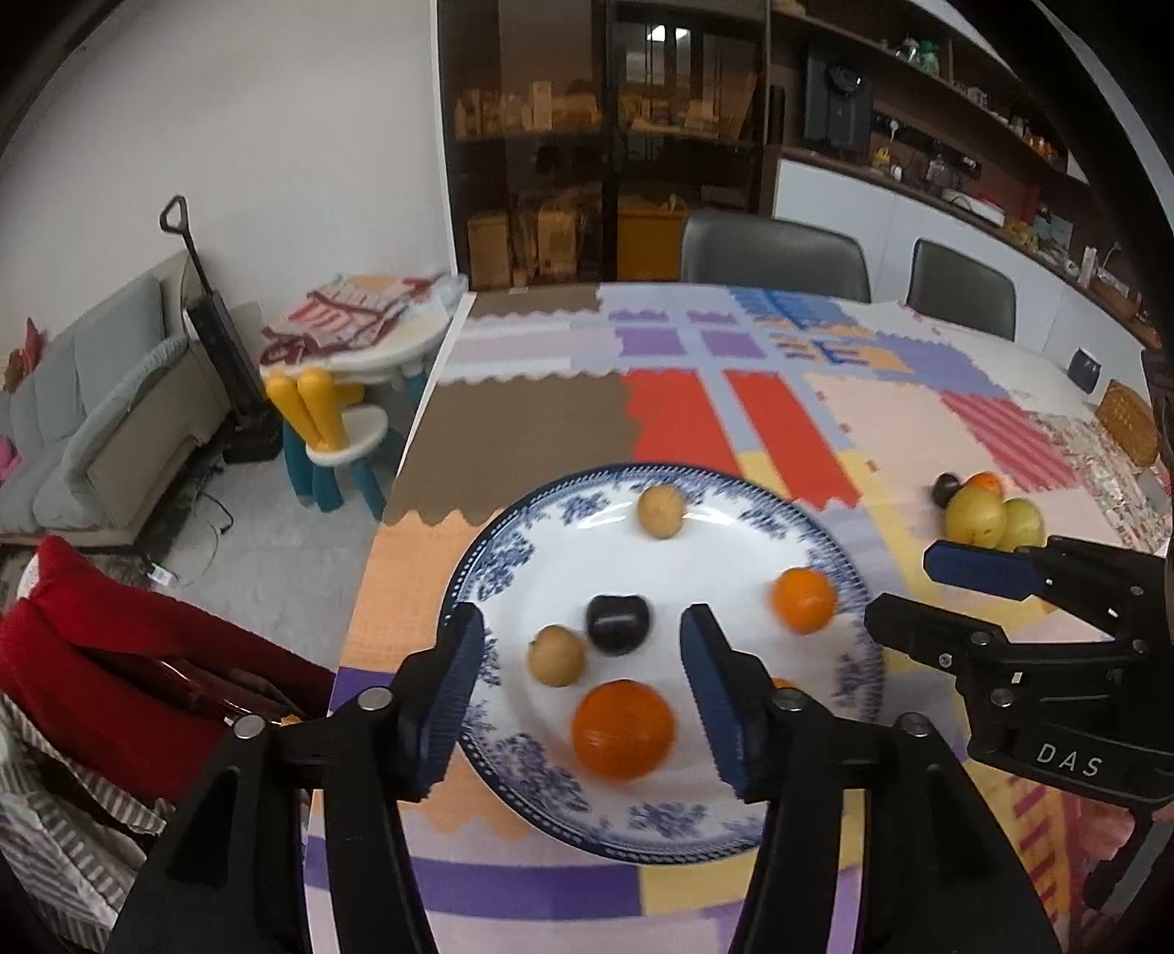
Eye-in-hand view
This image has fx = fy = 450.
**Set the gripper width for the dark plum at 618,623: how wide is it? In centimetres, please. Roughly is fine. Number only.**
3

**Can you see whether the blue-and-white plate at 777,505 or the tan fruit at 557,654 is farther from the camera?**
blue-and-white plate

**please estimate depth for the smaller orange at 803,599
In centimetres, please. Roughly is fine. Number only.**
19

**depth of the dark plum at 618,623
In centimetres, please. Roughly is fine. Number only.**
19

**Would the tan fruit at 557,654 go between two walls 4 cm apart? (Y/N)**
Y.

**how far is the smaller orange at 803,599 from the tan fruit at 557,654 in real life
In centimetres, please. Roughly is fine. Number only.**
12

